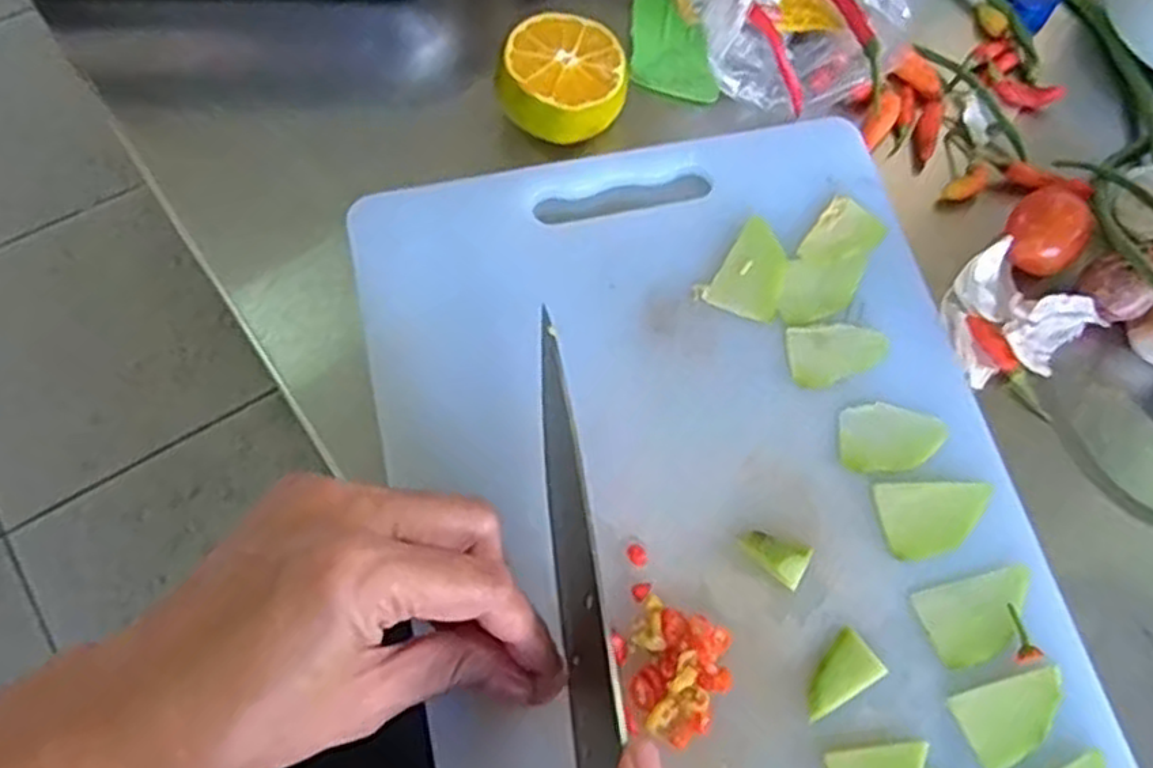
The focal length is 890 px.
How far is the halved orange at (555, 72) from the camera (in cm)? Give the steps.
Edge pixels: (561, 12), (561, 147)
Physical size ~ 5.9 cm
Size in pixels = 147 - 12 = 135 px
Distance from the camera = focal length * physical size / size in pixels = 890 * 5.9 / 135 = 38.9 cm
